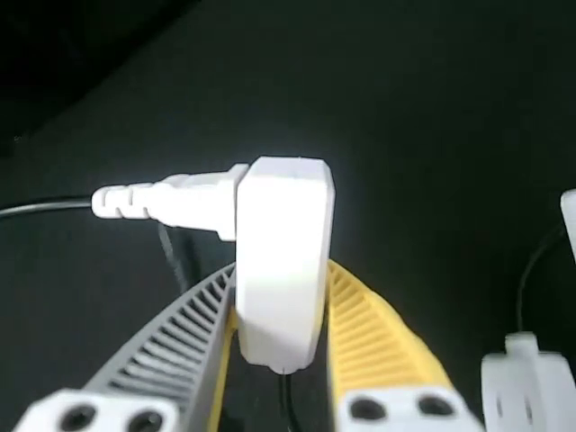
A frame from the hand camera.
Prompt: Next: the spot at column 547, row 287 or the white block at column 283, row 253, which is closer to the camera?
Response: the white block at column 283, row 253

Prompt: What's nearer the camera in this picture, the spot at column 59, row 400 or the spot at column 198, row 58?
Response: the spot at column 59, row 400

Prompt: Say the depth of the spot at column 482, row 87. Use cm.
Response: 19.8 cm

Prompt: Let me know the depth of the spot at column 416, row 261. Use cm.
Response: 19.0 cm

